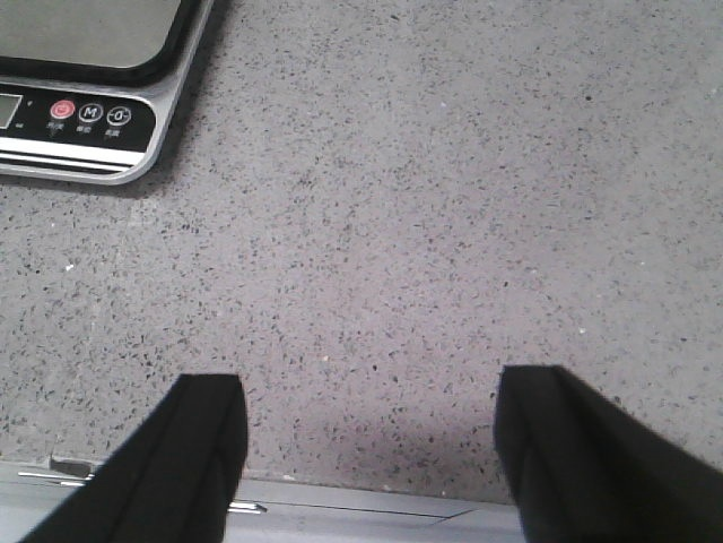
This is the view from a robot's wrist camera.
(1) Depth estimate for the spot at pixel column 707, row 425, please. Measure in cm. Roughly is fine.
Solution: 24 centimetres.
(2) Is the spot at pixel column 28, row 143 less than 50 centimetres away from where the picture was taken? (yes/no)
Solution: Yes.
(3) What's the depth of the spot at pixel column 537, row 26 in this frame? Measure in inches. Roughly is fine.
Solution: 14 inches.
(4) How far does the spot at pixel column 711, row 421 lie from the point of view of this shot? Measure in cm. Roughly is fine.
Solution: 24 centimetres.
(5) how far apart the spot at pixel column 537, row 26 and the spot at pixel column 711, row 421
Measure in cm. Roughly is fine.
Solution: 24 centimetres.
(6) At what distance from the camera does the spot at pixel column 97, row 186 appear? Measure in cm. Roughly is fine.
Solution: 29 centimetres.
